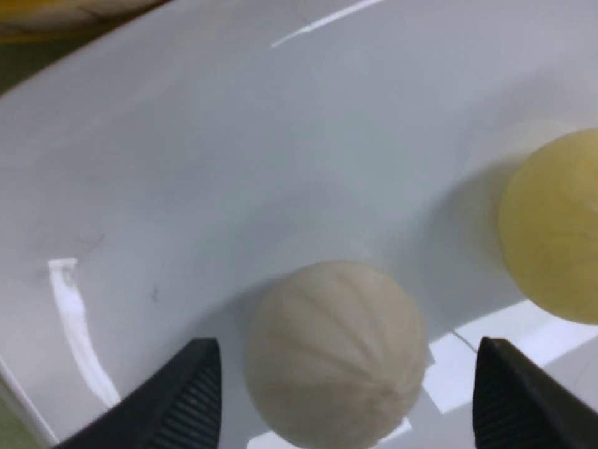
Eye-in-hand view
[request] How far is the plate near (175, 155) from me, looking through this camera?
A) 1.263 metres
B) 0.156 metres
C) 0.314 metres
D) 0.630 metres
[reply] B
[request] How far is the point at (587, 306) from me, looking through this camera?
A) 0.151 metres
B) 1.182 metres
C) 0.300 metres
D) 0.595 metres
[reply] A
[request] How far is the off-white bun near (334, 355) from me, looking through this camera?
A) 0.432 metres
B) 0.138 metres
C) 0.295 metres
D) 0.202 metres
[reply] B
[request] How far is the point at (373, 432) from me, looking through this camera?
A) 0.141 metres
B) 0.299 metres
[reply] A
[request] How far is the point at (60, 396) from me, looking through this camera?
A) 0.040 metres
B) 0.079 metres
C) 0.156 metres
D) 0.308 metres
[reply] C
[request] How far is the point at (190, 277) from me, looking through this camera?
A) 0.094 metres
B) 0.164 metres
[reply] B
